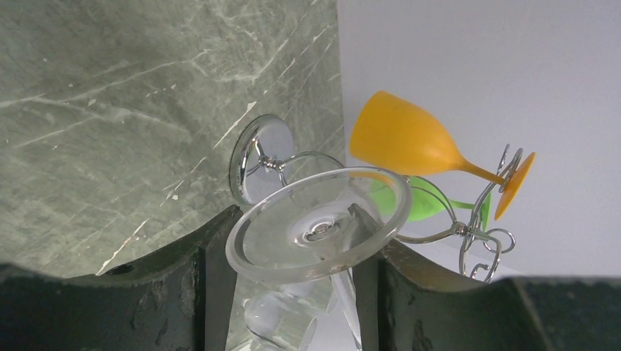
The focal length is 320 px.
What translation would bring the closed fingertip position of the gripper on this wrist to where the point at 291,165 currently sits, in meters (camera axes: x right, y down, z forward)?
(-0.029, -0.041, 0.469)

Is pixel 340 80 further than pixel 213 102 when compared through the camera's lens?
Yes

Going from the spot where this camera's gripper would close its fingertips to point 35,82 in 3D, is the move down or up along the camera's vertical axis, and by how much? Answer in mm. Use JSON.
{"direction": "up", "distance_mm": 84}

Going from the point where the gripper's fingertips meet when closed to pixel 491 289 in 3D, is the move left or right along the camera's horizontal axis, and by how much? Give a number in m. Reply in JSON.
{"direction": "right", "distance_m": 0.029}

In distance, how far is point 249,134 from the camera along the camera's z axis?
0.45m

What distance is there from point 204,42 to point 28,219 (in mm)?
229

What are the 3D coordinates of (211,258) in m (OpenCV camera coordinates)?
(-0.031, 0.026, 0.100)

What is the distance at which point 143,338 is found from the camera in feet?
0.20

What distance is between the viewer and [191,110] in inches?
13.94

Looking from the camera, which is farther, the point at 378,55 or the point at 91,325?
the point at 378,55

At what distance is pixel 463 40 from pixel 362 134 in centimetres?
31.8

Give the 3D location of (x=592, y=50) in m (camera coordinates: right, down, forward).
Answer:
(0.398, -0.180, 0.441)

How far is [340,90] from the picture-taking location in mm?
716

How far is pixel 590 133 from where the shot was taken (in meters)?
0.52

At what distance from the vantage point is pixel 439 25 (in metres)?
0.52

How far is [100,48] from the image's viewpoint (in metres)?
0.25

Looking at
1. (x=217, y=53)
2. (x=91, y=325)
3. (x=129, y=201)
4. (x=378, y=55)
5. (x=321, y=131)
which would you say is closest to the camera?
(x=91, y=325)

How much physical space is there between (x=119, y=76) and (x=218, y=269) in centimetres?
24.3

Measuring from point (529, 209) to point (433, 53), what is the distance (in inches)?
16.69

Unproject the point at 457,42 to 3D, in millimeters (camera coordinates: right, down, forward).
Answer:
(247, -227, 524)

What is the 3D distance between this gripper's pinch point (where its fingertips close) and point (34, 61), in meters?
0.22

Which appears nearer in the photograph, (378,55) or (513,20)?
(513,20)

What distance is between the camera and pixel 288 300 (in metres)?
0.43

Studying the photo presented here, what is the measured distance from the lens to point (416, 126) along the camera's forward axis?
1.078 ft

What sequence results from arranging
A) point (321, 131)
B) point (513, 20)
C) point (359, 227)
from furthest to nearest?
point (321, 131)
point (513, 20)
point (359, 227)

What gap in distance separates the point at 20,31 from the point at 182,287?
0.24 meters

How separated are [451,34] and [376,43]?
13.6 cm
